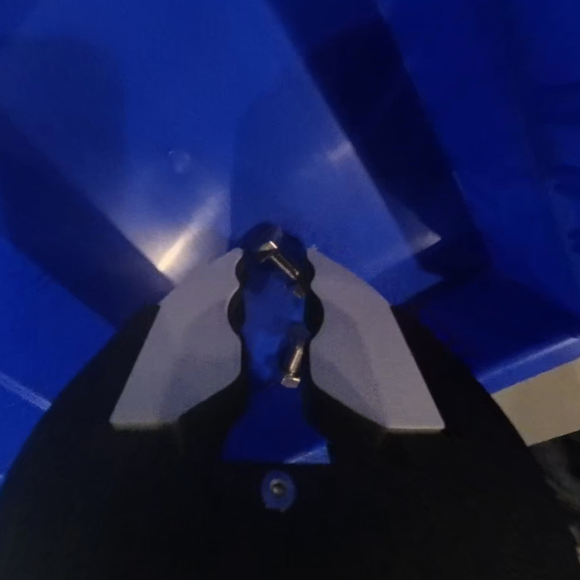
Compute the depth of the spot at (570, 311) in camera coordinates.
A) 7.7in
B) 18.1in
C) 5.1in
D) 11.8in
Answer: C
Give the 3D distance separating the spot at (374, 430) and the blue bin at pixel (104, 104).
A) 5.7in
B) 10.5in
Answer: A
i need the depth for the blue bin at pixel (104, 104)
A) 4.5in
B) 8.9in
Answer: A
